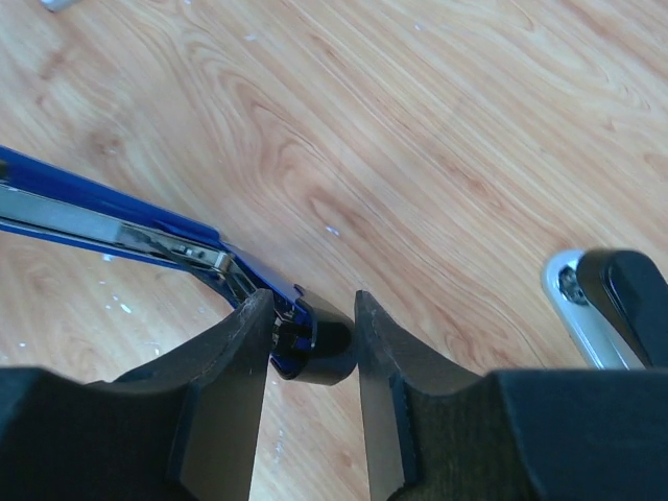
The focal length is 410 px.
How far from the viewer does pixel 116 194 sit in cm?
20.1

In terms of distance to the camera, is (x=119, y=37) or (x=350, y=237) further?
(x=119, y=37)

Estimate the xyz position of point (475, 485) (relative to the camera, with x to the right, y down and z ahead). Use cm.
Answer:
(1.5, 2.4, 4.1)

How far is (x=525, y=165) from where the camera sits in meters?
0.269

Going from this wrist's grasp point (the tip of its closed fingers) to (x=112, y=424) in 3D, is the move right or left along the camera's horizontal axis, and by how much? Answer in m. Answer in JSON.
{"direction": "left", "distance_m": 0.019}

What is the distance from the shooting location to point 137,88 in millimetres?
312

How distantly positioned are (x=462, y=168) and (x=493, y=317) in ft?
0.328

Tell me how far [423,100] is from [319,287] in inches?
5.89

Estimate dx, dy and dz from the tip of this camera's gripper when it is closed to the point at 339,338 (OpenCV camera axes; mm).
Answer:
(10, 19, 22)

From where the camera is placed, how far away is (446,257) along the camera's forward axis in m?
0.264

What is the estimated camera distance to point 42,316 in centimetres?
28.4

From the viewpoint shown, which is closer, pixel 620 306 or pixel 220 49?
pixel 620 306

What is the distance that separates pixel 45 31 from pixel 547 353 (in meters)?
0.448

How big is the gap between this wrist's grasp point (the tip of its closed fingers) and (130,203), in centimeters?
12.0

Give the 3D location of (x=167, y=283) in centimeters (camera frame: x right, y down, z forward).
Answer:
(-11.3, 2.5, 28.0)

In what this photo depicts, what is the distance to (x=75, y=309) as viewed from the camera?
0.928 feet

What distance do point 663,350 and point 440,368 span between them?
177 millimetres

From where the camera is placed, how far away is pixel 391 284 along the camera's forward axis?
264mm

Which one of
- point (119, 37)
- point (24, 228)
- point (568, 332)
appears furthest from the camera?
point (119, 37)

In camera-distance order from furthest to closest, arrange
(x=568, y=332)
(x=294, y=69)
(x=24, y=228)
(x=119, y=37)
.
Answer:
(x=119, y=37) > (x=294, y=69) > (x=568, y=332) > (x=24, y=228)

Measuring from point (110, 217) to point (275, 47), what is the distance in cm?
18.6

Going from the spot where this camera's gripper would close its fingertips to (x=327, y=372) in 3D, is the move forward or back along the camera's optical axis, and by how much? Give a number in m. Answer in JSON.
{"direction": "forward", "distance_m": 0.019}

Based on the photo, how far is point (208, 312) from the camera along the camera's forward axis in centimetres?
27.3

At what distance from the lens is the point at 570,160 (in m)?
0.267

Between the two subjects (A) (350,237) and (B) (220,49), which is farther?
(B) (220,49)

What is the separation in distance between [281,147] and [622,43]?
247 millimetres

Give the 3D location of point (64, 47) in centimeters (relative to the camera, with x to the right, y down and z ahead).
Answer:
(-21.6, -16.2, 32.6)
